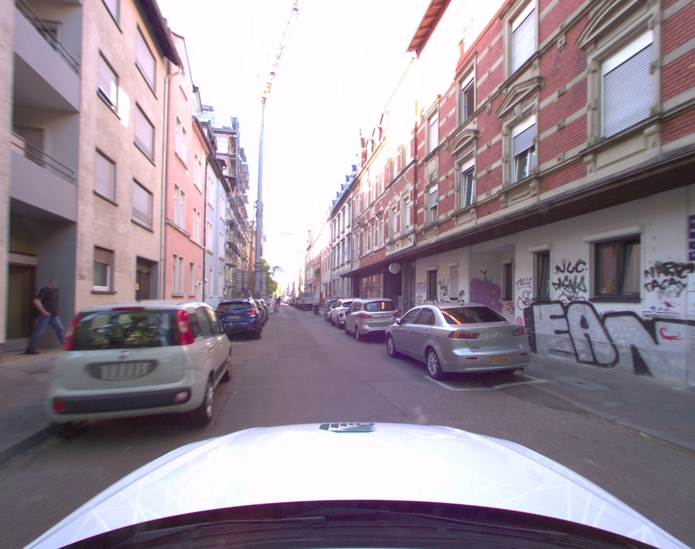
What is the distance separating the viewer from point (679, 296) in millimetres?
6026

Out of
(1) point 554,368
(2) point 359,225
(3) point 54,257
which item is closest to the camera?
(1) point 554,368

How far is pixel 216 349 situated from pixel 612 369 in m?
7.76

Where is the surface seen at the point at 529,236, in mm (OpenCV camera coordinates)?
(5090, -1033, 9692)

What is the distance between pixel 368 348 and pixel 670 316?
275 inches

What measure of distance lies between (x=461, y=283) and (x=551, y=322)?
4485 mm

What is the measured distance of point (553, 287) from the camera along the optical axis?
872 centimetres

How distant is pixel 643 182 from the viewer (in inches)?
234

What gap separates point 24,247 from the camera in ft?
26.4

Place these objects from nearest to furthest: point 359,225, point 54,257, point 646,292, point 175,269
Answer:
point 646,292, point 54,257, point 175,269, point 359,225

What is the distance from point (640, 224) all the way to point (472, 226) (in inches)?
223

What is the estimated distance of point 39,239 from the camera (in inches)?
332

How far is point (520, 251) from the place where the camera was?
10.0 m

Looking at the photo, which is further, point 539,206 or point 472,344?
point 539,206

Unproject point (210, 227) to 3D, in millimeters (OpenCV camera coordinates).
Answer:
(-10692, -3557, 26386)

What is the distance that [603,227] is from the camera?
7.53 metres

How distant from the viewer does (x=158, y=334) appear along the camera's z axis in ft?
12.1

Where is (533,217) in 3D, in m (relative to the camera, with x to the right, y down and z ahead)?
(4.51, -1.34, 8.42)

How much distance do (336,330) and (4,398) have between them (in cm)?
1307

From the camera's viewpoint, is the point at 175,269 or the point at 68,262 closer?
the point at 68,262

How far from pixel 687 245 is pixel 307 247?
2748 inches

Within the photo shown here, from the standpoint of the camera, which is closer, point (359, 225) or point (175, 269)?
point (175, 269)

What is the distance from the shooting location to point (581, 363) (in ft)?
25.3
